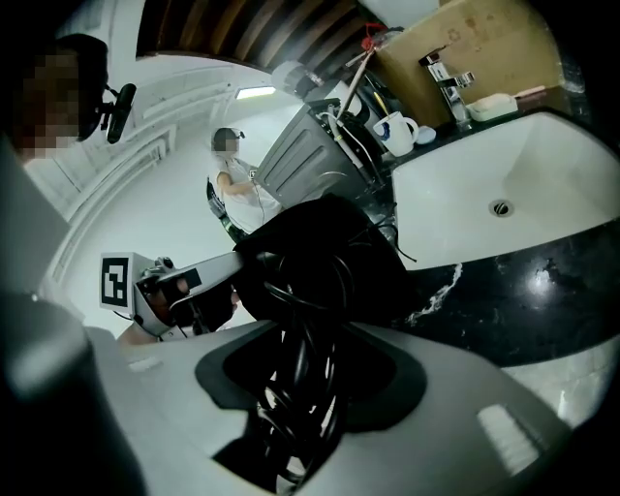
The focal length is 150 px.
What's the distance to the mug at x=396, y=131 from the camera position (mm)? Tell me briefly. -> That's 250 millimetres.
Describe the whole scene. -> A fisheye view shows a white basin set in a dark countertop, with a tap, a mug and other items along its edge. Two people with blurred faces are in the white room, and black cables and pale equipment fill the foreground. A block with a black and white square marker is visible on the left.
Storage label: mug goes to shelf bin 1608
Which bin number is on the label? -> Bin 1608
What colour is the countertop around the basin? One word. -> Black
How far away from the viewer does point x=266, y=143 sit (mm)? Tell me briefly. -> The depth is 2462 millimetres.
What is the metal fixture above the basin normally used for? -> It is used to turn water on and off and direct it into the basin.
Between point x=291, y=185 and the mug at x=396, y=131, how far is it (mm)? Tell me briefly. -> Best guess: 598 millimetres.
